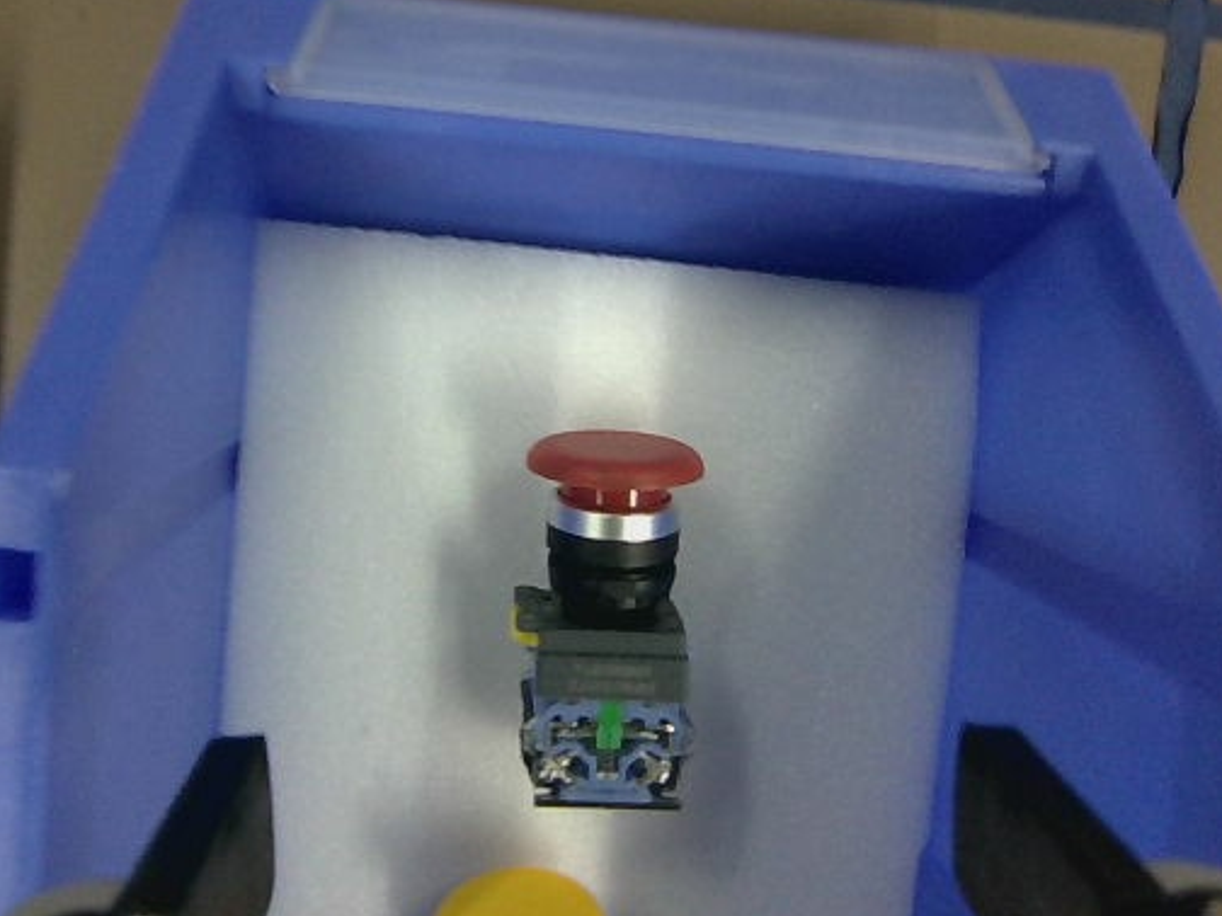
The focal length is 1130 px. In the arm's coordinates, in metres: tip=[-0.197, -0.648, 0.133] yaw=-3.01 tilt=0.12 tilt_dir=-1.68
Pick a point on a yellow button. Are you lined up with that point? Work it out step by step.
Yellow button: at (522, 900)
Going straight down, the gripper lands at: (572, 631)
Offset right in the image ≈ -0.011 m
Offset up in the image ≈ -0.069 m
Image right, in the arm's axes = (cos(yaw), sin(yaw)) = (cos(-3.01), sin(-3.01)) = (-0.991, -0.131)
Image up, in the arm's axes = (-sin(yaw), cos(yaw)) = (0.131, -0.991)
Move = offset right * image right + offset up * image up = -0.011 * (-0.991, -0.131) + (-0.069) * (0.131, -0.991) = (0.002, 0.070) m
New position = tip + move = (-0.197, -0.648) + (0.002, 0.070) = (-0.195, -0.578) m
Length of the move = sqrt(0.002^2 + 0.070^2) = 0.070 m
Lined up (within 0.02 m)? 0.070 >= 0.02, so no
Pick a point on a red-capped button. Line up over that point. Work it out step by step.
Red-capped button: at (602, 468)
Going straight down, the gripper lands at: (572, 631)
Offset right in the image ≈ 0.006 m
Offset up in the image ≈ 0.033 m
Image right, in the arm's axes = (cos(yaw), sin(yaw)) = (cos(-3.01), sin(-3.01)) = (-0.991, -0.131)
Image up, in the arm's axes = (-sin(yaw), cos(yaw)) = (0.131, -0.991)
Move = offset right * image right + offset up * image up = 0.006 * (-0.991, -0.131) + 0.033 * (0.131, -0.991) = (-0.002, -0.033) m
New position = tip + move = (-0.197, -0.648) + (-0.002, -0.033) = (-0.199, -0.681) m
Length of the move = sqrt((-0.002)^2 + (-0.033)^2) = 0.033 m
Lined up to begin with (within 0.02 m)? 0.033 >= 0.02, so no
